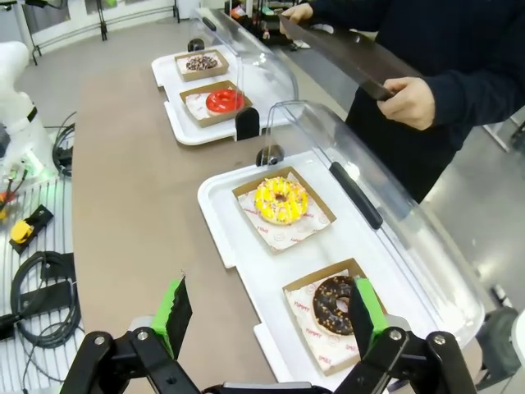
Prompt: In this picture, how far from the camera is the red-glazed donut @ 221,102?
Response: That's 67cm.

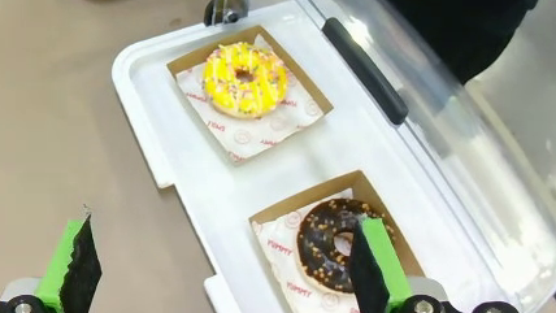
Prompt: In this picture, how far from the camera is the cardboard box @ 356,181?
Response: That's 44cm.

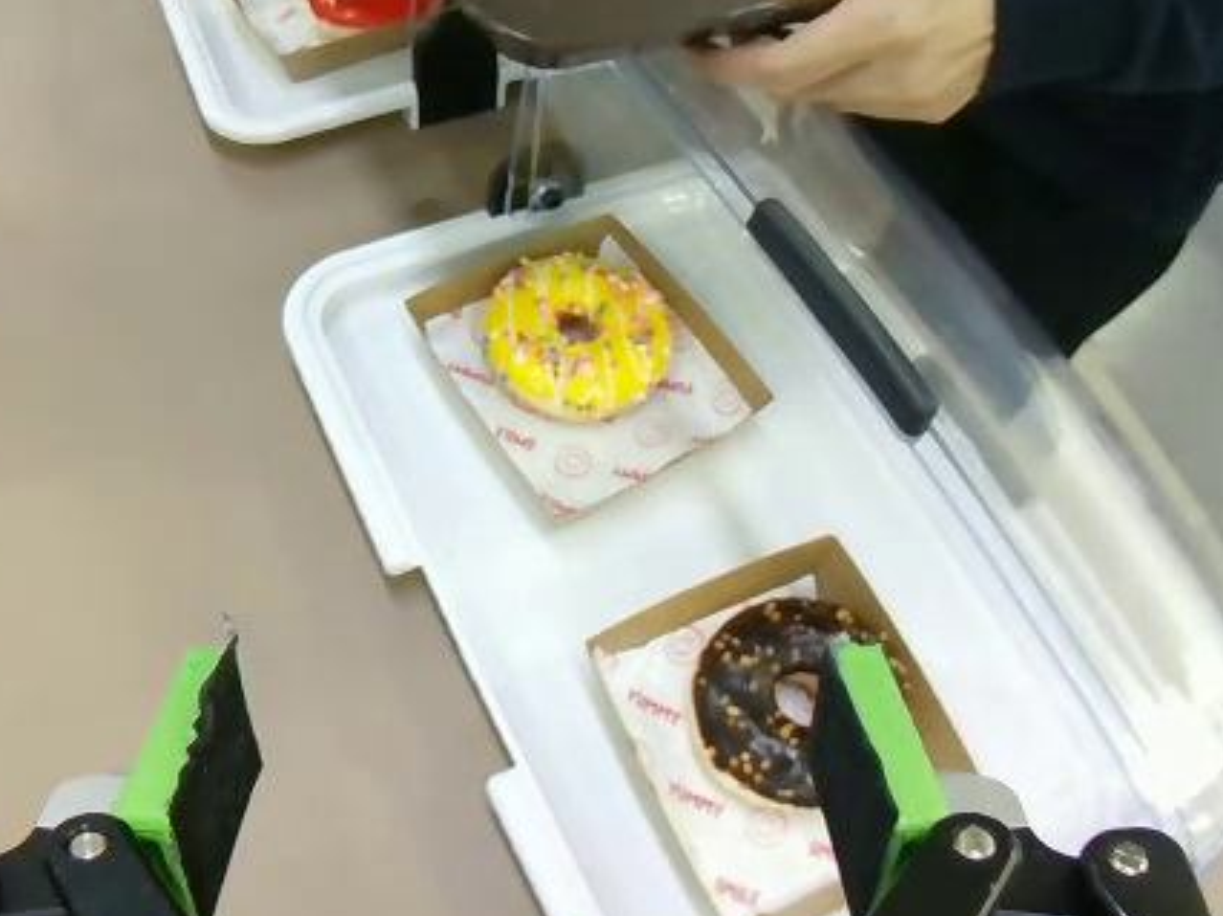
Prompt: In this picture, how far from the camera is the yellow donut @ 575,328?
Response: That's 51cm.

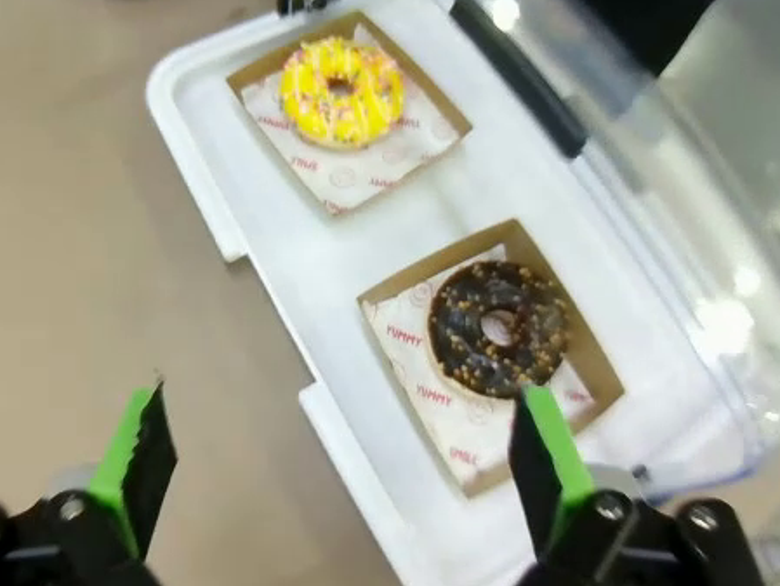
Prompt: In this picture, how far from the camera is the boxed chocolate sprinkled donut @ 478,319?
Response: That's 39cm.

